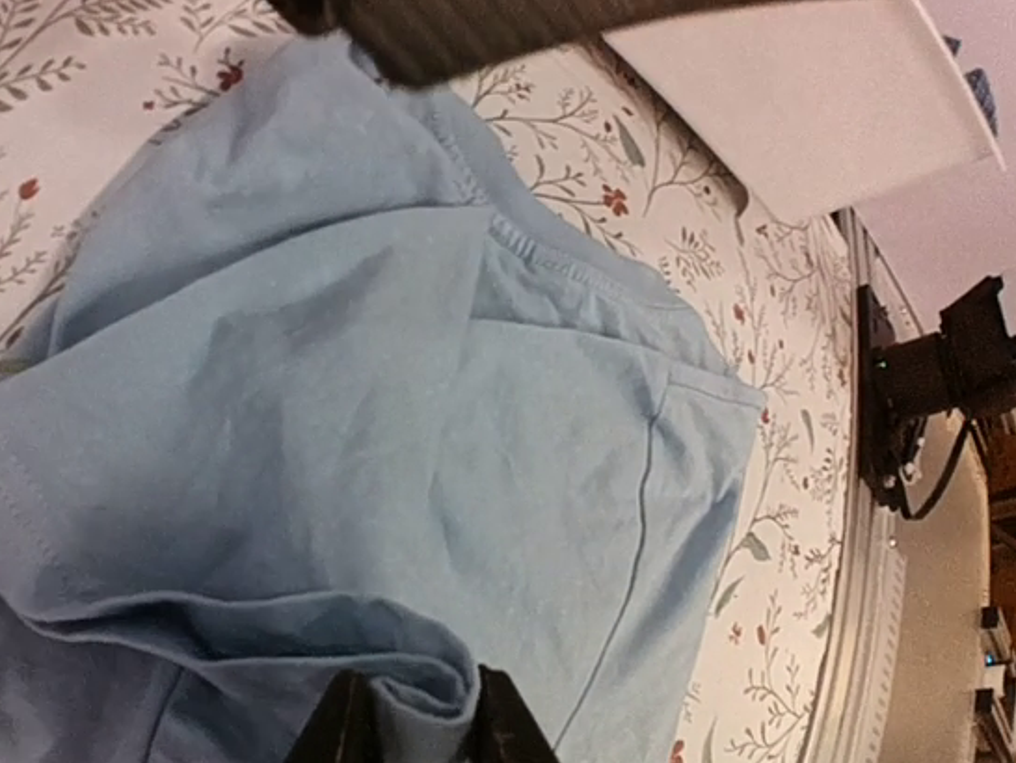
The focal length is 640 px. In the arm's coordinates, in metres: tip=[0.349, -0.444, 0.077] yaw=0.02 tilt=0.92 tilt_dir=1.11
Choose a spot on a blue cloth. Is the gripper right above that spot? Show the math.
Blue cloth: pixel (345, 412)
Going straight down, the gripper lands at: (422, 695)
Offset right in the image ≈ 0.008 m (measured parallel to the ground, though from here the point appears left of the landing spot)
Offset up in the image ≈ 0.063 m
Image right, in the arm's axes = (cos(yaw), sin(yaw)) = (cos(0.02), sin(0.02)) = (1.000, 0.020)
Image up, in the arm's axes = (-sin(yaw), cos(yaw)) = (-0.020, 1.000)
Move = offset right × image right + offset up × image up = 0.008 × (1.000, 0.020) + 0.063 × (-0.020, 1.000) = (0.007, 0.063) m
Goal = tip + move = (0.349, -0.444) + (0.007, 0.063) = (0.356, -0.381) m
Length of the move = √(0.007² + 0.063²) = 0.063 m
Lined up (within 0.02 m)? 0.063 ≥ 0.02, so no
